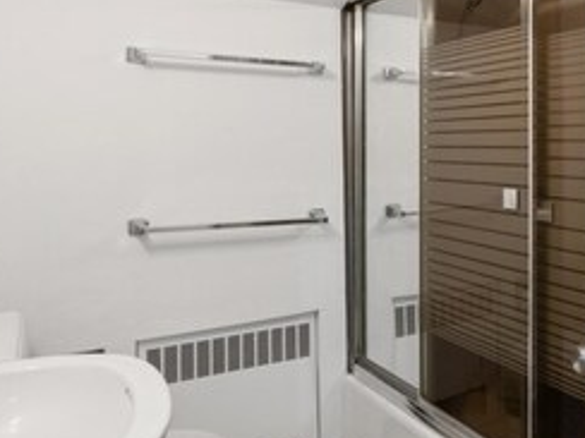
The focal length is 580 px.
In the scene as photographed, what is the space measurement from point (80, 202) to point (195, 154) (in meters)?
0.37

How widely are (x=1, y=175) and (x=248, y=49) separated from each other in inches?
33.4

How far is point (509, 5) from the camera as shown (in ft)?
4.96

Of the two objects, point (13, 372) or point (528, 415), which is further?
point (528, 415)

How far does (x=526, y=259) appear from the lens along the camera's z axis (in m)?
1.49

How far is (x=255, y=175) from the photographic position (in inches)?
85.6

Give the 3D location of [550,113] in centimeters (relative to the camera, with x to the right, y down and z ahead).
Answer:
(68, -28, 138)

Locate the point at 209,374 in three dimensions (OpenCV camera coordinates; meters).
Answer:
(-0.25, 0.53, 2.19)

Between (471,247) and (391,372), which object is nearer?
(471,247)

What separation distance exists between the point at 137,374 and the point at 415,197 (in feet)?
4.00

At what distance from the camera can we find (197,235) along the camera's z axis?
214 centimetres

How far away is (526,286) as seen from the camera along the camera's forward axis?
1.50 metres

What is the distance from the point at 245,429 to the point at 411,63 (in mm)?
1455

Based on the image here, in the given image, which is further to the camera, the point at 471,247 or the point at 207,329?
the point at 207,329

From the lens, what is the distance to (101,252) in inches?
80.8

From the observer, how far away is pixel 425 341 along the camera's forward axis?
6.60 ft

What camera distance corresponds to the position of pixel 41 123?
1.95 metres

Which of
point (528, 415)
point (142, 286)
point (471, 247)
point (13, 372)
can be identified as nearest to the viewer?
point (13, 372)

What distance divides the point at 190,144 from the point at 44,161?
423mm

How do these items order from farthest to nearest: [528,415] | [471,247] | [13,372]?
[471,247] > [528,415] > [13,372]

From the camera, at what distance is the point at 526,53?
56.5 inches

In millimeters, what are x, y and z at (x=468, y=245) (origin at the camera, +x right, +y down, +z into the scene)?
(584, 83, 1794)

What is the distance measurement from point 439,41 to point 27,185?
1.35 meters
